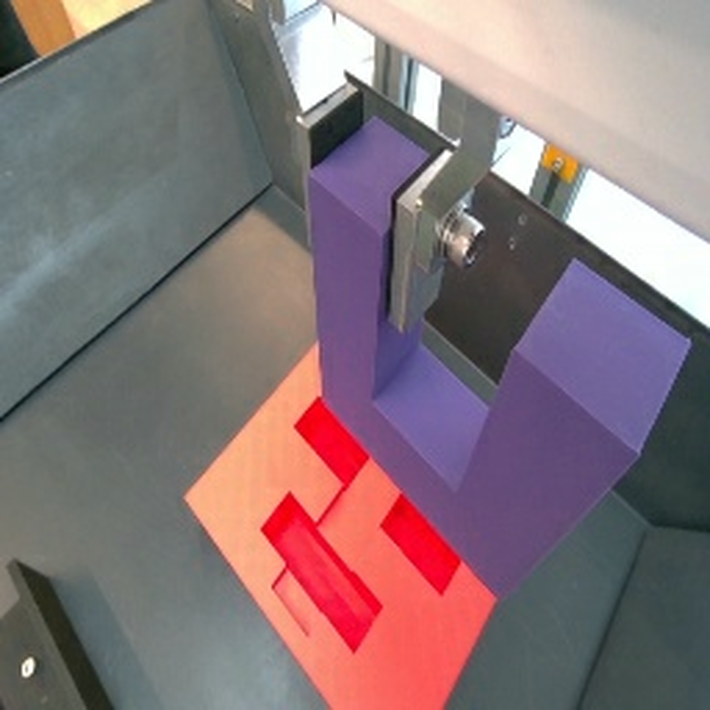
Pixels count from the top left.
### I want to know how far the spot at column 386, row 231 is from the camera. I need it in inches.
4.7 inches

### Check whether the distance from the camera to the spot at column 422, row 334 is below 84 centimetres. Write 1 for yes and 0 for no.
1

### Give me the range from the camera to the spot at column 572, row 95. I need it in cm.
6.4 centimetres

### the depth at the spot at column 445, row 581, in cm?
37.3 centimetres

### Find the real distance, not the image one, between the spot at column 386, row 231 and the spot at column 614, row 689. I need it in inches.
14.6 inches

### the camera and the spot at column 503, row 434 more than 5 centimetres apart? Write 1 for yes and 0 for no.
1

